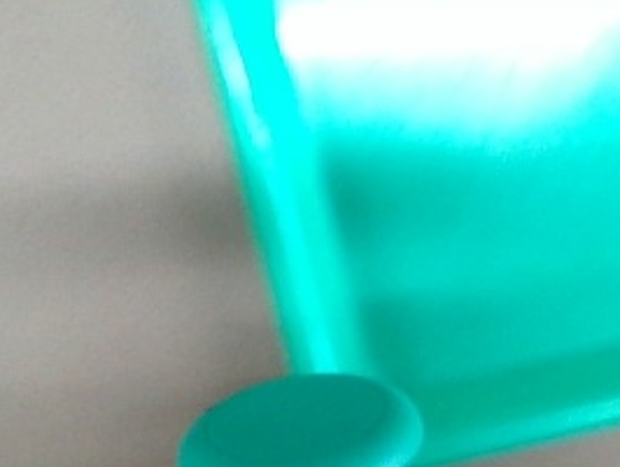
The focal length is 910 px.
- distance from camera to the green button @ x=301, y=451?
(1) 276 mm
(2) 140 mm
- (2) 140 mm
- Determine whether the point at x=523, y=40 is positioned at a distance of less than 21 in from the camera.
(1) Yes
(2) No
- (1) Yes
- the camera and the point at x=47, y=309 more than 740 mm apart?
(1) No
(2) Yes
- (1) No
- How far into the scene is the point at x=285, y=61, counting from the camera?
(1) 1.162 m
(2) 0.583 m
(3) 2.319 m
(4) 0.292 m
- (4) 0.292 m
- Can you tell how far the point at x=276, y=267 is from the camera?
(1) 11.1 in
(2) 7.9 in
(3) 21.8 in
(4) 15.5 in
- (1) 11.1 in
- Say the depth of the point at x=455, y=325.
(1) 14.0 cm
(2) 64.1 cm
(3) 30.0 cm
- (3) 30.0 cm
